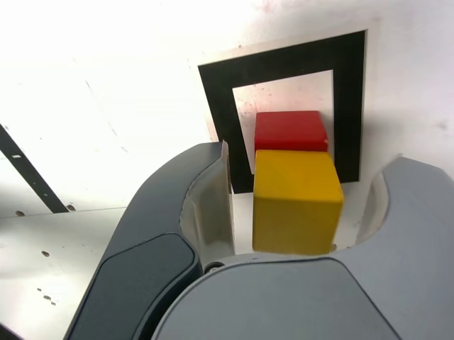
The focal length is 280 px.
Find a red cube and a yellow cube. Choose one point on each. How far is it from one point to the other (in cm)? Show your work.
Red cube: at (287, 130), depth ≈ 16.1 cm
Yellow cube: at (299, 196), depth ≈ 12.2 cm
Offset in the image plane ≈ 3.5 cm
Depth offset = 16.1 - 12.2 = 3.9 cm
Total distance = sqrt(offset in the image plane^2 + depth offset^2) = sqrt(3.5^2 + 3.9^2) = 5.2 cm
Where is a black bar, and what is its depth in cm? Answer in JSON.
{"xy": [13, 152], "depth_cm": 23.6}
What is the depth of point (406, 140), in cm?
18.5
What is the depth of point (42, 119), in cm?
21.2
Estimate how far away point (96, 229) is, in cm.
28.4
